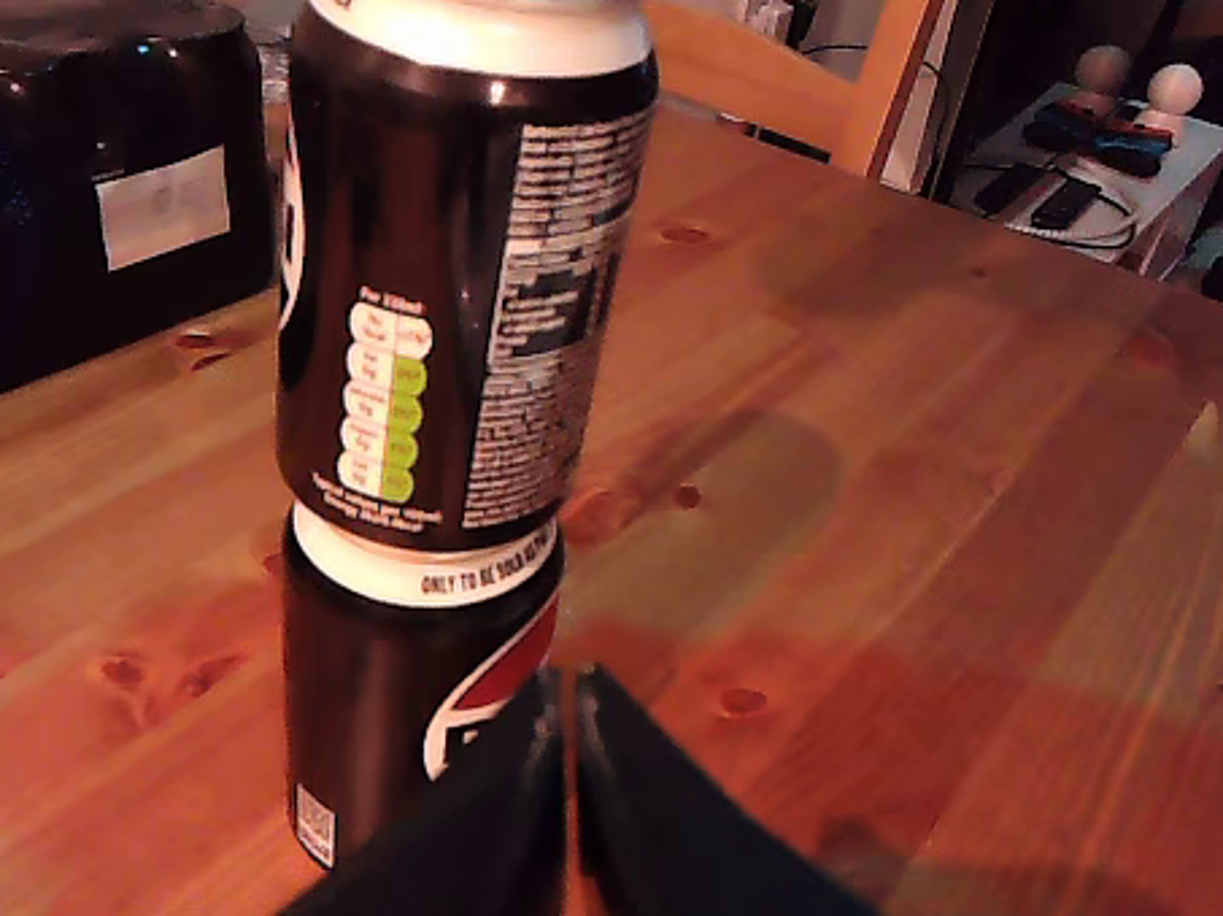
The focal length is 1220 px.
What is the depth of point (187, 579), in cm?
40.1
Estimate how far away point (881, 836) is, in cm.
34.6
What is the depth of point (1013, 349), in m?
0.59
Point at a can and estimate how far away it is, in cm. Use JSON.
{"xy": [473, 71], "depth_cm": 18.7}
